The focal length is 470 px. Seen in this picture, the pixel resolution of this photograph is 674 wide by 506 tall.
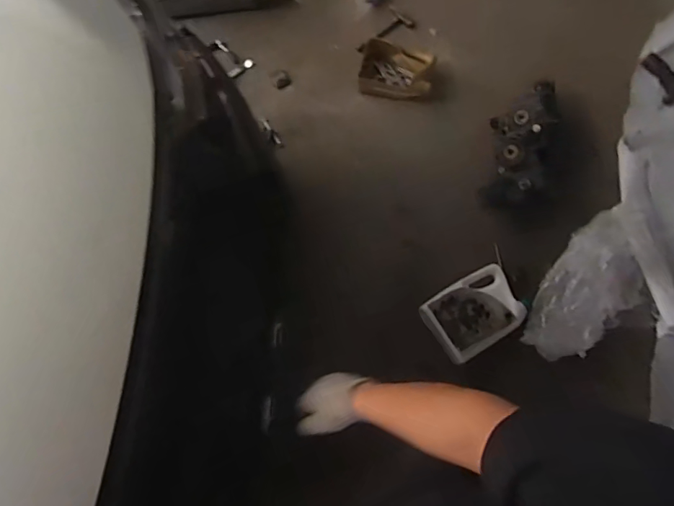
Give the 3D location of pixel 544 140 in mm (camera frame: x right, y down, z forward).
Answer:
(709, -383, 1591)

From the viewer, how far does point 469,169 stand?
161.2 cm

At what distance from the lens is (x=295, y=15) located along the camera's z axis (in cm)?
201.4

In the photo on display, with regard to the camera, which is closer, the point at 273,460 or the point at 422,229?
the point at 273,460

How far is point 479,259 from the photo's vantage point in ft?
5.324

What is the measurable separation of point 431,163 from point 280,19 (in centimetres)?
95.4

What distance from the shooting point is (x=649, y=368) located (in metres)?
1.429

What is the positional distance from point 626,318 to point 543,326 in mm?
260

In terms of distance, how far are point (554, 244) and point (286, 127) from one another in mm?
1112

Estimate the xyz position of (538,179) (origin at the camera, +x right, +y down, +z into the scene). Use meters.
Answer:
(0.671, -0.244, 1.557)

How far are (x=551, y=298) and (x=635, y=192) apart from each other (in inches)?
19.46

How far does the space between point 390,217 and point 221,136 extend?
2.819 feet

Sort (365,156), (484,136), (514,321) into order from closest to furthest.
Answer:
1. (514,321)
2. (484,136)
3. (365,156)

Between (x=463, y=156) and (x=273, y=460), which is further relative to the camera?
(x=463, y=156)

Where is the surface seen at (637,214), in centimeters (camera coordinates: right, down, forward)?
(98.5, -12.7, 153.1)

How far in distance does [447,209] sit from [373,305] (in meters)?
0.462

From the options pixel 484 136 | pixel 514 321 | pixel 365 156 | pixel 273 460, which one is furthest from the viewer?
pixel 365 156

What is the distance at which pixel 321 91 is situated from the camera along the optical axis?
1856mm

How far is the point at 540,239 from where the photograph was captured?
1.570 m

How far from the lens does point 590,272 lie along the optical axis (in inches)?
56.73

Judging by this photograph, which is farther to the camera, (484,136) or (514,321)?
(484,136)

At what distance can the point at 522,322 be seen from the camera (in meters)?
1.445

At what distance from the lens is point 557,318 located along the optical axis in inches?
56.20
